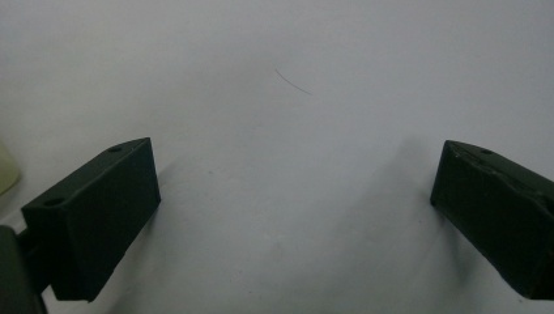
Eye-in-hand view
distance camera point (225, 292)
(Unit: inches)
Somewhere near 3.3 inches.
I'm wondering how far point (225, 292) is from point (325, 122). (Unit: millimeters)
Roughly 69 millimeters.
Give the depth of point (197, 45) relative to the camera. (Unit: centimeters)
The camera is 12.4 centimeters from point (197, 45).
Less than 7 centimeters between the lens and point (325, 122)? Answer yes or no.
no
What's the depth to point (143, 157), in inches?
It's 3.1 inches away.
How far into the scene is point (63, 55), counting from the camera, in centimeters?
The depth is 12.0 centimeters.
